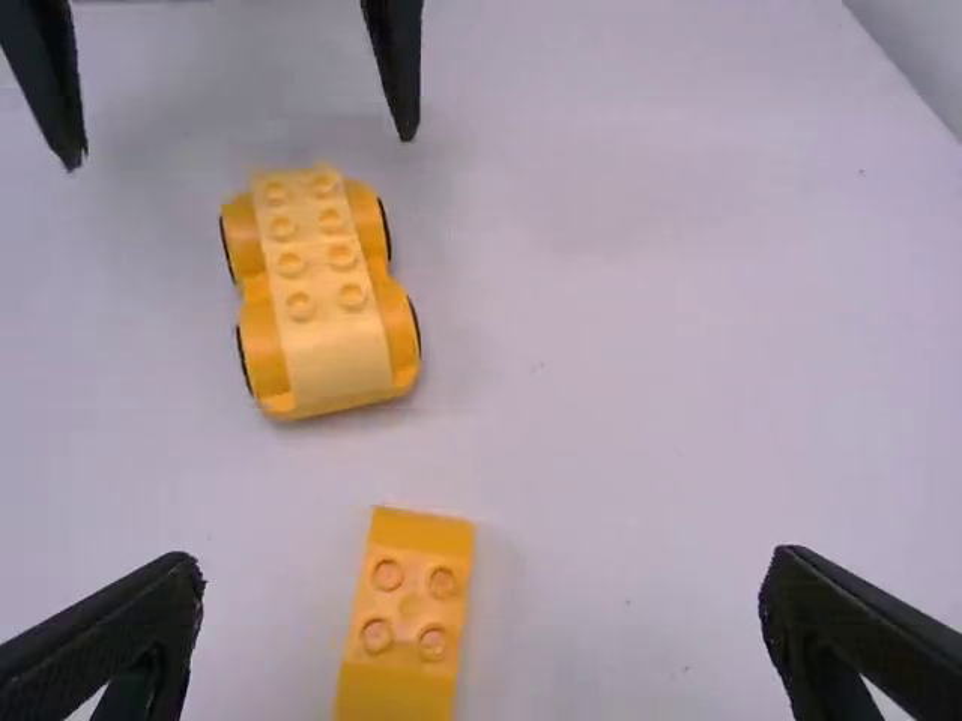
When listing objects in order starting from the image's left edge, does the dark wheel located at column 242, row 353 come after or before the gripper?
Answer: before
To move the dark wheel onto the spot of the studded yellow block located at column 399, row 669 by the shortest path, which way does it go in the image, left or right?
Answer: right
